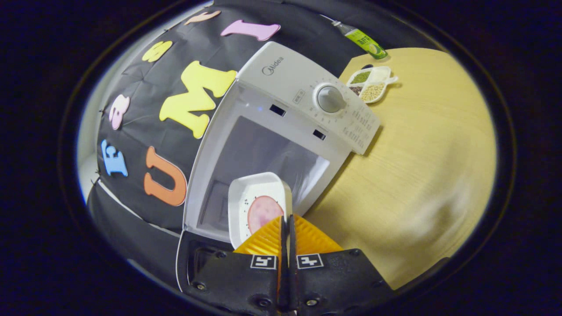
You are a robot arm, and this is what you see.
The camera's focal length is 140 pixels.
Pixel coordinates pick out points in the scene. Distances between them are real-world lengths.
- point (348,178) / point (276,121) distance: 17.9 cm
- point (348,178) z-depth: 25.0 cm
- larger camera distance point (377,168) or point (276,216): Point (377,168)
